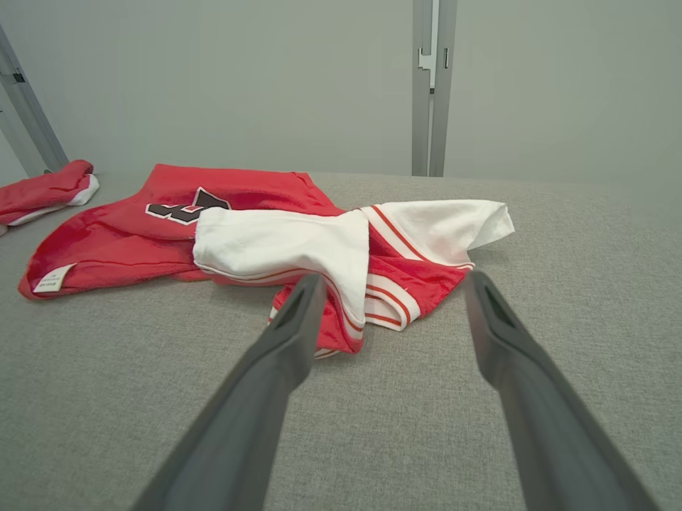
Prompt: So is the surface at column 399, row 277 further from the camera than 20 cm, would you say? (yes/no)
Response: Yes

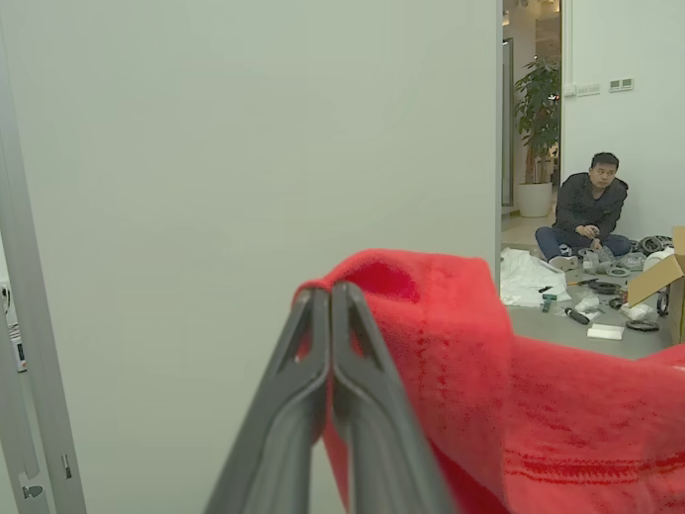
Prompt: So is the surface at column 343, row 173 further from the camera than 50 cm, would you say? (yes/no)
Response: Yes

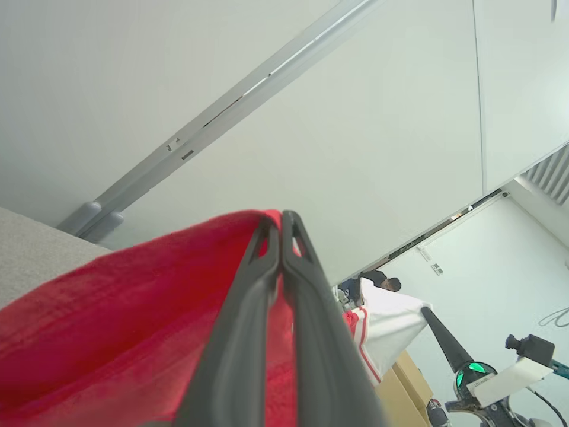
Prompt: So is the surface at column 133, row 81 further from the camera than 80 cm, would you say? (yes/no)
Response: No

